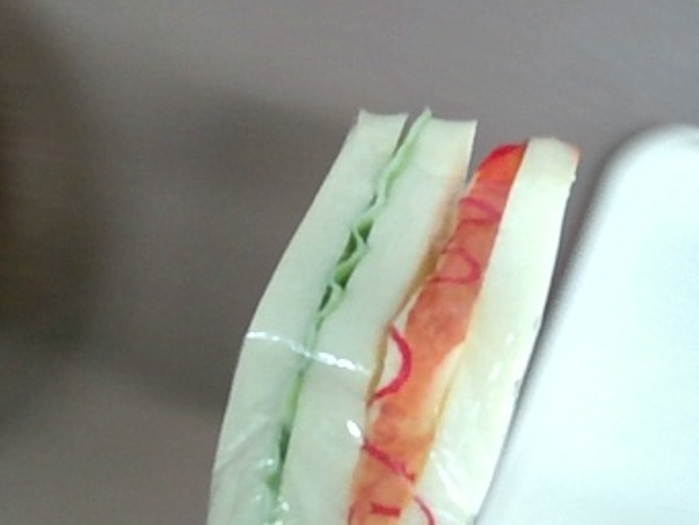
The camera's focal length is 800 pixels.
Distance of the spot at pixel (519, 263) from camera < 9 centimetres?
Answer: no
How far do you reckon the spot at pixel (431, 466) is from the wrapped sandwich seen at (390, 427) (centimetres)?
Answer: 0.9 centimetres
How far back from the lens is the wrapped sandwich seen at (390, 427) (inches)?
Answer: 4.8 inches
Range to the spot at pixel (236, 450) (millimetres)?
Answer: 126 millimetres
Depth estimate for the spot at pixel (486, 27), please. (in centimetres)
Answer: 35.0 centimetres
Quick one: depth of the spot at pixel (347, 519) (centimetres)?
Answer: 11.6 centimetres
